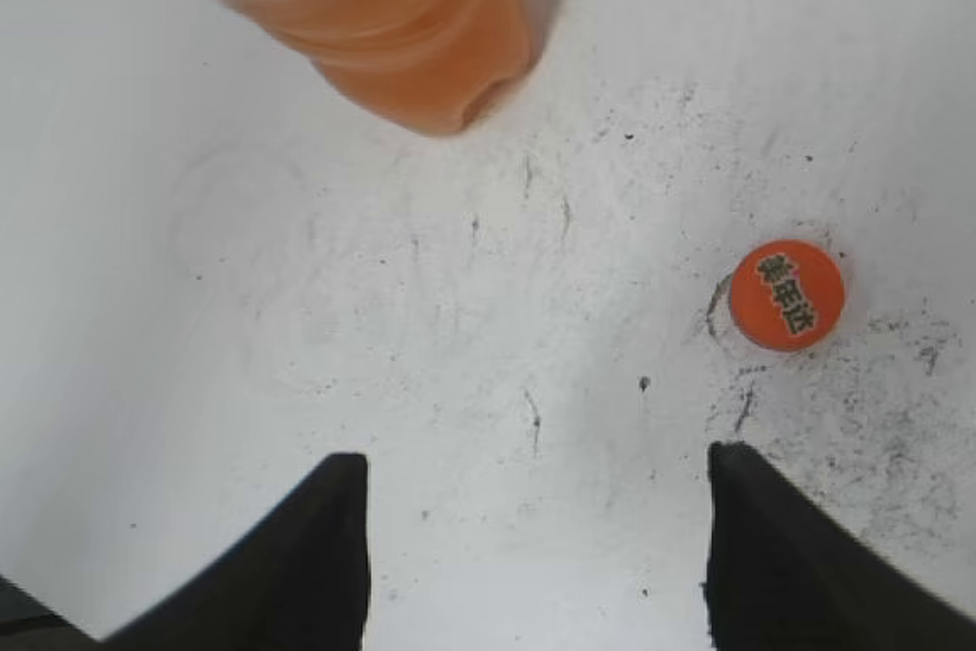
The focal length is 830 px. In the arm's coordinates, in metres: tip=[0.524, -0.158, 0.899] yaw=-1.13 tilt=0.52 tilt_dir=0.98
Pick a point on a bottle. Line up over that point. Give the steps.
Bottle: pixel (415, 43)
Where the gripper would land: (649, 437)
Error right in the image ≈ -0.036 m
Error up in the image ≈ 0.088 m
Image right, in the arm's axes = (cos(yaw), sin(yaw)) = (cos(-1.13), sin(-1.13)) = (0.427, -0.904)
Image up, in the arm's axes = (-sin(yaw), cos(yaw)) = (0.904, 0.427)
Move = error right × image right + error up × image up = -0.036 × (0.427, -0.904) + 0.088 × (0.904, 0.427) = (0.064, 0.070) m
Goal = tip + move = (0.524, -0.158) + (0.064, 0.070) = (0.588, -0.088) m
Length of the move = √(0.064² + 0.070²) = 0.095 m
Lined up before the move (within 0.02 m)? 0.095 ≥ 0.02, so no
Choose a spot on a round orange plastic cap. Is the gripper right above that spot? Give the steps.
Round orange plastic cap: pixel (788, 294)
Where the gripper would land: (649, 437)
Error right in the image ≈ 0.038 m
Error up in the image ≈ 0.039 m
Image right, in the arm's axes = (cos(yaw), sin(yaw)) = (cos(-1.13), sin(-1.13)) = (0.427, -0.904)
Image up, in the arm's axes = (-sin(yaw), cos(yaw)) = (0.904, 0.427)
Move = error right × image right + error up × image up = 0.038 × (0.427, -0.904) + 0.039 × (0.904, 0.427) = (0.051, -0.018) m
Goal = tip + move = (0.524, -0.158) + (0.051, -0.018) = (0.575, -0.176) m
Length of the move = √(0.051² + (-0.018)²) = 0.054 m
Lined up (within 0.02 m)? 0.054 ≥ 0.02, so no
